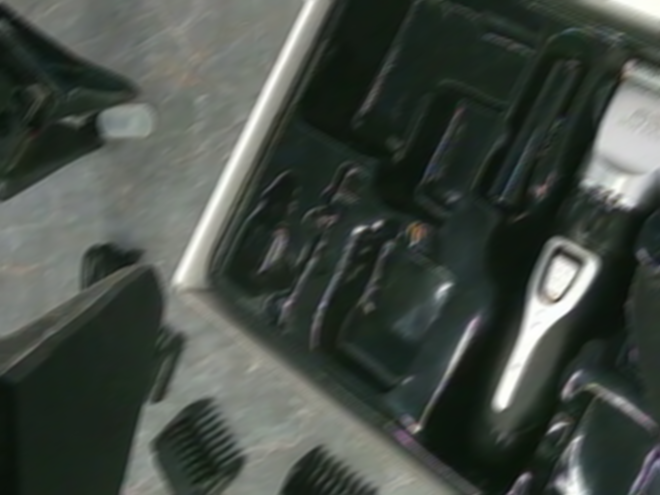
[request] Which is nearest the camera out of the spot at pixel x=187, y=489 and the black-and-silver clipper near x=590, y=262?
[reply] The black-and-silver clipper near x=590, y=262
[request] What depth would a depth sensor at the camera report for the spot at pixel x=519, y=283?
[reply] About 347 millimeters
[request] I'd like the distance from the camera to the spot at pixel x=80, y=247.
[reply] About 565 millimeters
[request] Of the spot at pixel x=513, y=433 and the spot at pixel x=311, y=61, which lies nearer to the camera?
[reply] The spot at pixel x=513, y=433
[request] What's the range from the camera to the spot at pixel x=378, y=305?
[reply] About 379 millimeters
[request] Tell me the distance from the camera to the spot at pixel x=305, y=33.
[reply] About 402 millimeters
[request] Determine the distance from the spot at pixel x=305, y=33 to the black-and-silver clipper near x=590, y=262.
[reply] About 176 millimeters
